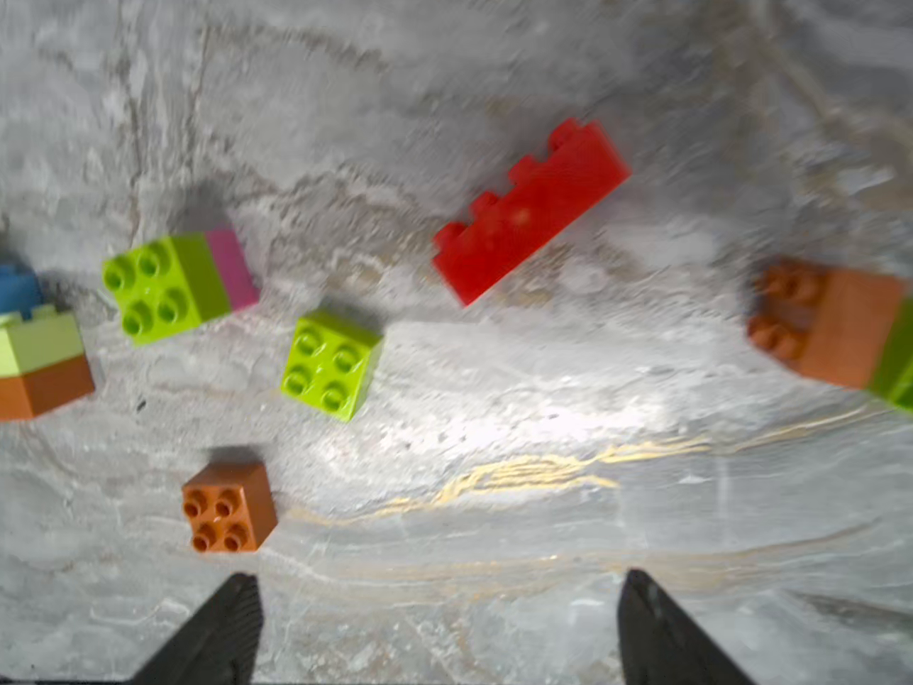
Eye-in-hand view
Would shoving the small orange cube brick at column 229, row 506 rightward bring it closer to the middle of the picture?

yes

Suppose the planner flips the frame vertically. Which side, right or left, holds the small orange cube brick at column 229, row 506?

left

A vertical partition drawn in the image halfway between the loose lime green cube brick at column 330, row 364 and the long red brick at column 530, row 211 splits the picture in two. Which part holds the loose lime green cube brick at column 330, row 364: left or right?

left

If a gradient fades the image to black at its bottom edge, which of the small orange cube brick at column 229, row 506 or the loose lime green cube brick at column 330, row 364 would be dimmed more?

the small orange cube brick

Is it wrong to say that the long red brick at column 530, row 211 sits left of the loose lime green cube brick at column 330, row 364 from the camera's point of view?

yes

